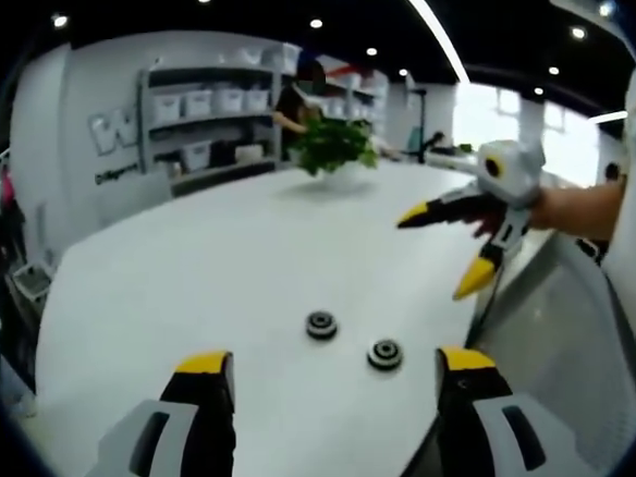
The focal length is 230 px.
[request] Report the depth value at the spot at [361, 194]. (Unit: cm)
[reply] Approximately 89.1 centimeters.
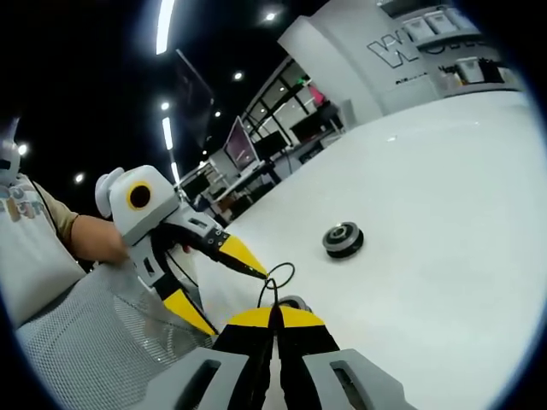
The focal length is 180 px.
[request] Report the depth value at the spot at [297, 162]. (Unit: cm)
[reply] Approximately 205.0 centimeters.
